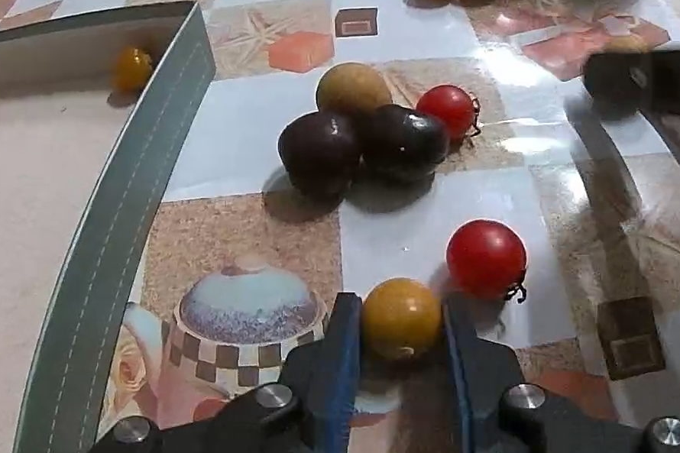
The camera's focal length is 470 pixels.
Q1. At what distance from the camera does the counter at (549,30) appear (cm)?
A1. I'd estimate 21.4 cm.

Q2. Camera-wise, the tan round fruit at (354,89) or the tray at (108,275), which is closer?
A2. It's the tray.

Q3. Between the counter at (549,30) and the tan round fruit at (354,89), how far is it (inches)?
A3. About 4.5 in apart.

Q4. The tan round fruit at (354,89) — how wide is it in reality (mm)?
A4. I'd estimate 24 mm.

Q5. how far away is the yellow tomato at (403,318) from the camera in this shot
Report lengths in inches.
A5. Roughly 4.4 in from the viewpoint.

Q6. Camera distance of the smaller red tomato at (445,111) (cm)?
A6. Approximately 16.0 cm.

